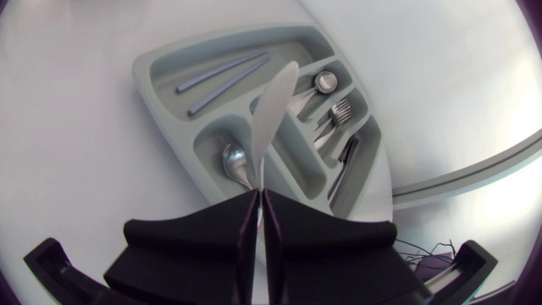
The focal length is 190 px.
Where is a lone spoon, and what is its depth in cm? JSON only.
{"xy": [235, 161], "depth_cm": 18.5}
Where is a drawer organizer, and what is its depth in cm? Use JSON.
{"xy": [146, 65], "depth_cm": 13.8}
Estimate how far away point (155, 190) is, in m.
0.147
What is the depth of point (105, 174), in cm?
12.2
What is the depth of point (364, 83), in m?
0.573
